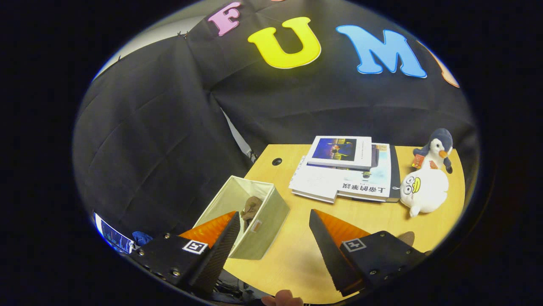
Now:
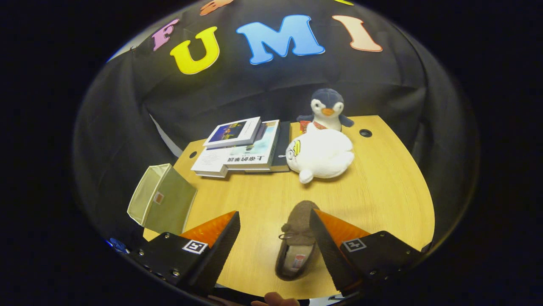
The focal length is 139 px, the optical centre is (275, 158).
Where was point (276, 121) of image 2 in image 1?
[387, 146]
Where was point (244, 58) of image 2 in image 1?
[350, 64]
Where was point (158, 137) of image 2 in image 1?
[228, 133]
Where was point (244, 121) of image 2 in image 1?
[353, 139]
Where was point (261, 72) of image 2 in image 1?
[366, 83]
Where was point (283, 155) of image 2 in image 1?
[397, 188]
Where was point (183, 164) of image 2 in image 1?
[264, 171]
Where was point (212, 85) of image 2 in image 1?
[309, 86]
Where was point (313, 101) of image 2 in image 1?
[435, 140]
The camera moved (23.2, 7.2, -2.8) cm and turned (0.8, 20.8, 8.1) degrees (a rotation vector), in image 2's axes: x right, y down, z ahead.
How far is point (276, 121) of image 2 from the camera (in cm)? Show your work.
Same point in image 1: (387, 146)
Lens distortion: too large to triangulate
Estimated depth: about 56.7 cm
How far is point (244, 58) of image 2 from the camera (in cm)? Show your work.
Same point in image 1: (350, 64)
Lens distortion: too large to triangulate
Estimated depth: about 46.7 cm
